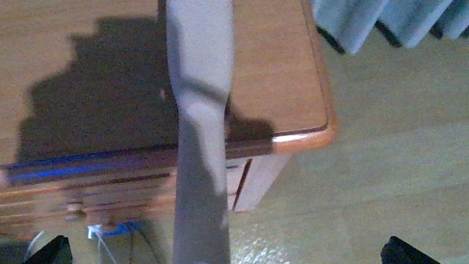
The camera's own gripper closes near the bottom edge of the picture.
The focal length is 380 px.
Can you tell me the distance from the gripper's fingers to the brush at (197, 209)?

0.071 meters

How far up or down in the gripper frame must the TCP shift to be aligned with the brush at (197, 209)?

down by 0.033 meters

